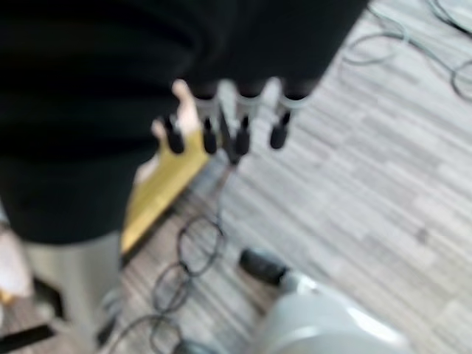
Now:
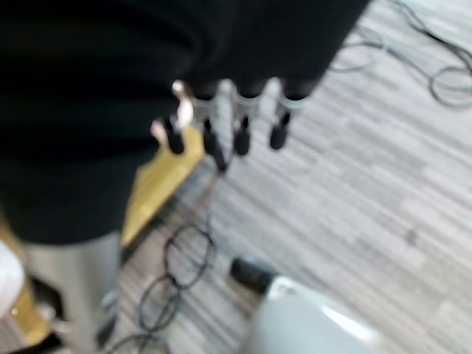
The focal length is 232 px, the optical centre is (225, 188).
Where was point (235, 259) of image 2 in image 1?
[244, 250]
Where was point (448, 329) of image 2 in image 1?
[454, 327]
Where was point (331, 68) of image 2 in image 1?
[348, 62]
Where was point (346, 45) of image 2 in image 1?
[365, 37]
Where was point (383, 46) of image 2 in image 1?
[404, 38]
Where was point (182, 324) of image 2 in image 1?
[192, 308]
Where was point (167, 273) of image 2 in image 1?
[179, 260]
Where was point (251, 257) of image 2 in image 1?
[260, 249]
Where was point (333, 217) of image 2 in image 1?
[343, 213]
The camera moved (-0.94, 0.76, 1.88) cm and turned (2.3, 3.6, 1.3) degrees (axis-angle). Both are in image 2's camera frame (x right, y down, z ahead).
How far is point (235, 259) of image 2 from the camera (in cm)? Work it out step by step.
Same point in image 1: (244, 250)
Lens distortion: small
With the camera's turn undone = (244, 250) rotated by (-2.3, -3.6, -1.3) degrees = (231, 260)
Disparity in x = 231 - 235 = -4 px, too small to triangulate
Depth by eye ≈ 55.9 cm
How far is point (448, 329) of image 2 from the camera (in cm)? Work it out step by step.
Same point in image 1: (454, 327)
Lens distortion: small
With the camera's turn undone = (454, 327) rotated by (-2.3, -3.6, -1.3) degrees = (435, 326)
Disparity in x = 435 - 448 = -13 px
Pixels from centre = 435 - 225 = 210 px
Depth = (focal length × move right - pixels from centre × move ahead) / disparity = (232 × (-0.94) - 210 × 1.88) / (-13) = (-218.08 - 394.8) / (-13) = -612.88 / (-13) = 47.1 cm
